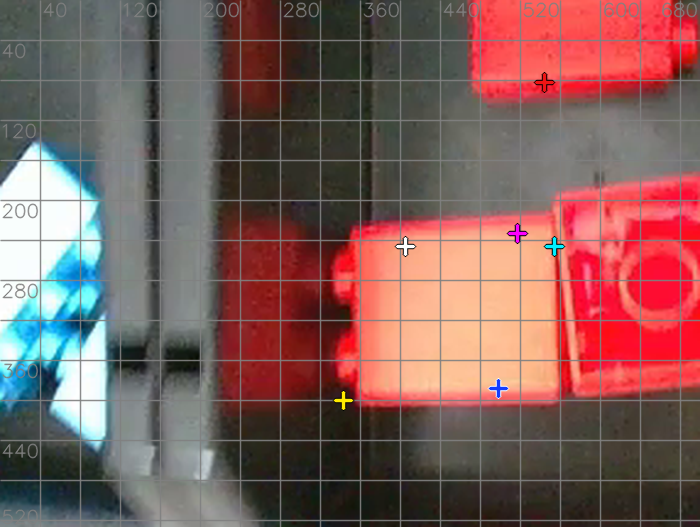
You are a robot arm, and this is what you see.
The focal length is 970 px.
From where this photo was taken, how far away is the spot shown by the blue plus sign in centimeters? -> 17.3 cm
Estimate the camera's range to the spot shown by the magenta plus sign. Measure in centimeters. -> 17.3 cm
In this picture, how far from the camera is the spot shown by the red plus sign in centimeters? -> 18.9 cm
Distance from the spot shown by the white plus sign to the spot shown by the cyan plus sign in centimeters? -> 2.7 cm
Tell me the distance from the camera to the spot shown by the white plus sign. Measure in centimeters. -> 17.9 cm
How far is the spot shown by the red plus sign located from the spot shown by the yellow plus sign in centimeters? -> 7.4 cm
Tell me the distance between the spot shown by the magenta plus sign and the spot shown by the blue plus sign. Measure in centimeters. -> 2.8 cm
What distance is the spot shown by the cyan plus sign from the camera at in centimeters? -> 17.1 cm
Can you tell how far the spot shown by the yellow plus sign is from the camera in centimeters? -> 19.4 cm
